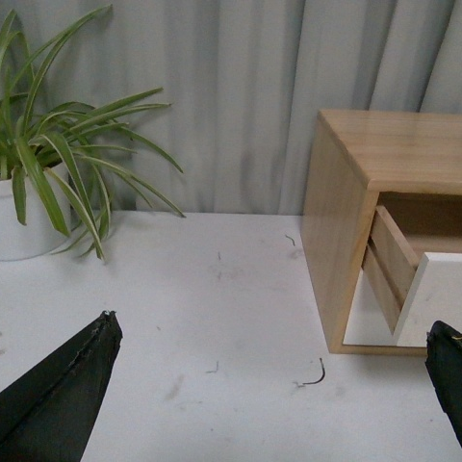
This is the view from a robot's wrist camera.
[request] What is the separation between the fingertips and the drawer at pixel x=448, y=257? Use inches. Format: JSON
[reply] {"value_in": 7.5}
